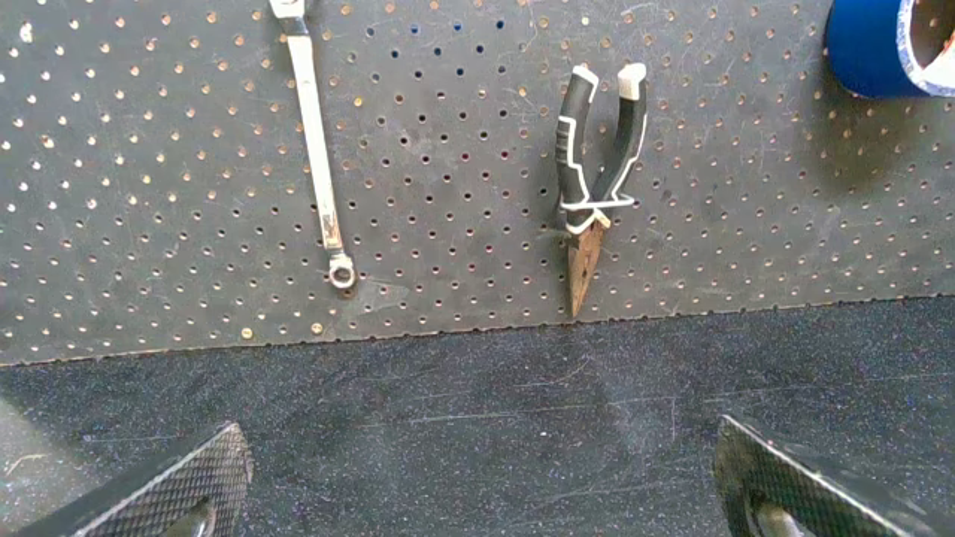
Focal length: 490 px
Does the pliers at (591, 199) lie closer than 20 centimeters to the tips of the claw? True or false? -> False.
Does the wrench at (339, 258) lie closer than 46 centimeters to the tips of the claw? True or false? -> True.
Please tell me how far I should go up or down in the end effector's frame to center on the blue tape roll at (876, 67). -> Up 5.5 centimeters.
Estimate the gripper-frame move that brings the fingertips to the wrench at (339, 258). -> Left 10.6 centimeters, then down 7.1 centimeters, then forward 23.2 centimeters.
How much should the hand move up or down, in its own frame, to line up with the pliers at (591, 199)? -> Down 2.7 centimeters.
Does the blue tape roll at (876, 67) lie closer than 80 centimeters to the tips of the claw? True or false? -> True.
